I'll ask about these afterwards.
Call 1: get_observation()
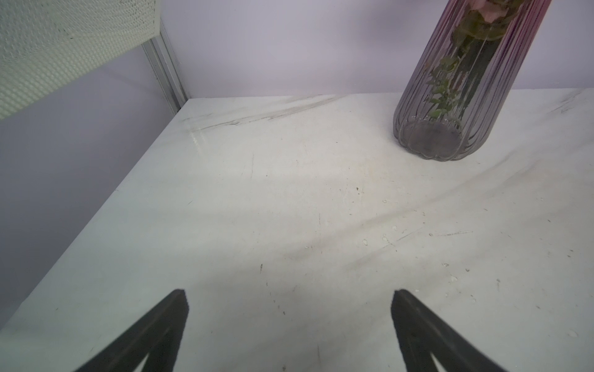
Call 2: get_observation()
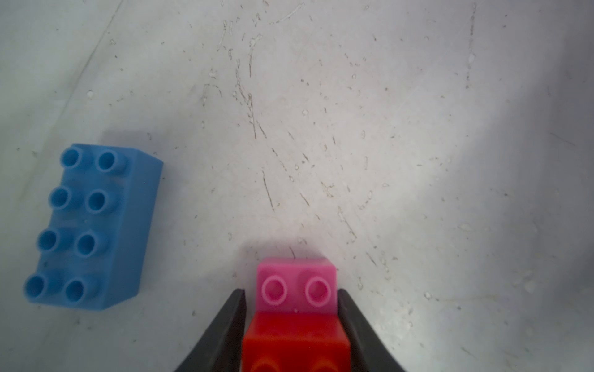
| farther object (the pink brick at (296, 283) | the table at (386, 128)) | the table |
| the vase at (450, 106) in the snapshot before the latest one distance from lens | 216 millimeters |
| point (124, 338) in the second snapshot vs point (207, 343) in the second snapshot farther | point (124, 338) in the second snapshot |
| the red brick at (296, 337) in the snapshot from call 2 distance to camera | 70 millimeters |
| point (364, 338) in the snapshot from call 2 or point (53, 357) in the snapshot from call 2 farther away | point (53, 357) in the snapshot from call 2 |
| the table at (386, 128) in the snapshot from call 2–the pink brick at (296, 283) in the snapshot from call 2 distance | 85 millimeters |
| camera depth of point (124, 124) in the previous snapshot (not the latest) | 327 millimeters |
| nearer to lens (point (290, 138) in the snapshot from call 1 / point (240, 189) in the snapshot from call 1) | point (240, 189) in the snapshot from call 1 |
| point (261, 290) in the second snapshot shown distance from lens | 83 millimeters |
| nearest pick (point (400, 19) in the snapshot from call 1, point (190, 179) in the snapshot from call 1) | point (190, 179) in the snapshot from call 1 |
